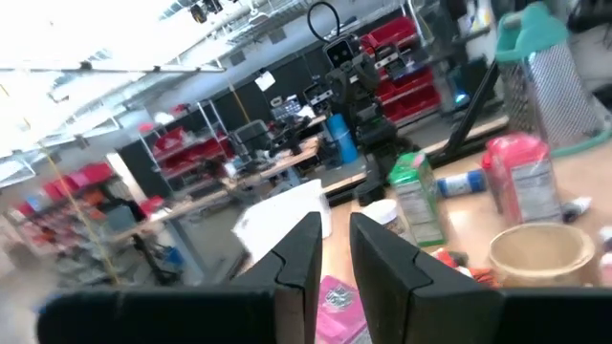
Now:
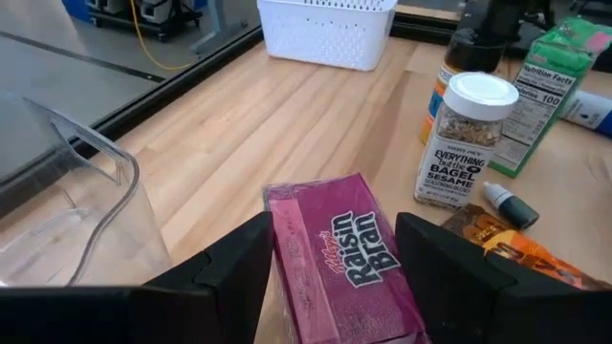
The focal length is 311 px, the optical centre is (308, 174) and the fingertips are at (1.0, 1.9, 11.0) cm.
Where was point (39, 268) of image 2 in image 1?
out of view
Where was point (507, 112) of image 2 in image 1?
[397, 212]
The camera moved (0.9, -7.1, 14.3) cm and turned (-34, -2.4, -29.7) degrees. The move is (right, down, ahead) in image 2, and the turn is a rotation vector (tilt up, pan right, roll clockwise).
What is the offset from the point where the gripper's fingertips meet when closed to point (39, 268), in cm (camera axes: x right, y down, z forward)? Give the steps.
Same point in image 1: out of view, so can't triangulate
Depth by eye ≈ 23.3 cm
Right of the camera ≈ -20.5 cm
Down from the camera ≈ 7.2 cm
Offset = (right, down, depth) - fingertips = (-20.5, 7.2, 23.3) - (1.0, 1.9, 11.0) = (-21.5, 5.3, 12.3) cm
Between the fingers? no
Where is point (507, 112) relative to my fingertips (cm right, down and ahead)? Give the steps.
Same point in image 1: (397, 212)
Lens distortion: small
With the camera's turn undone = (397, 212) rotated by (34, 2.4, 29.7) degrees = (434, 73)
Shift in x = 434 - 507 = -73 px
Pixels from centre = 434 - 308 = 126 px
Depth = (focal length * move right - pixels from centre * move ahead) / shift = (311 * 0.9 - 126 * 14.3) / (-73) = (279.9 - 1801.8) / (-73) = -1521.9 / (-73) = 20.8 cm
Right of the camera ≈ 13.5 cm
Down from the camera ≈ -4.2 cm
Offset = (right, down, depth) - fingertips = (13.5, -4.2, 20.8) - (1.0, 1.9, 11.0) = (12.5, -6.1, 9.8) cm
Between the fingers? no
